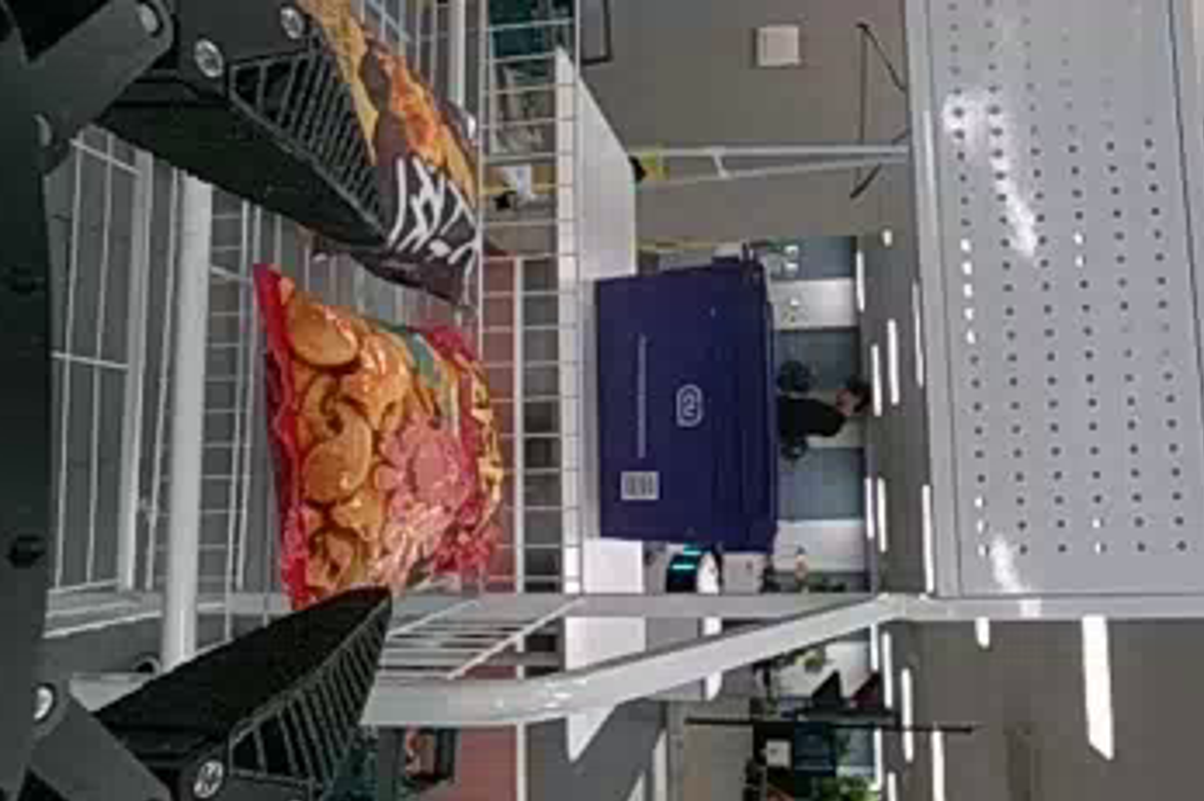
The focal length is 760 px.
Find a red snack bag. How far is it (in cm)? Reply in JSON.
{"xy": [369, 445], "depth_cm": 33.0}
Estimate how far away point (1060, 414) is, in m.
0.509
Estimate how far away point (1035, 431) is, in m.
0.510
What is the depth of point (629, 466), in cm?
139.9
